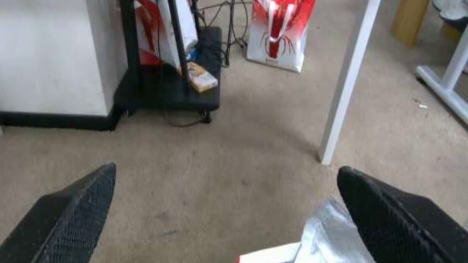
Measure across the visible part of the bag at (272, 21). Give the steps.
True span ~ 26.2 cm
Opposite edges: (252, 17), (306, 28)
Span in the image = sqrt((306 - 252)**2 + (28 - 17)**2) = 55 px
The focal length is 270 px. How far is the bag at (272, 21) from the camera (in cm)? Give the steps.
Depth = focal length * true span / span in the image = 270 * 26.2 / 55 = 128.6 cm
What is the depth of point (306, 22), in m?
1.246
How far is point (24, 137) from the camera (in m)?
1.008
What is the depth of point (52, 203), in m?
0.084
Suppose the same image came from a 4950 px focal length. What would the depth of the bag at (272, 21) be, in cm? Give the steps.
Depth = focal length * true span / span in the image = 4950 * 26.2 / 55 = 2358.0 cm
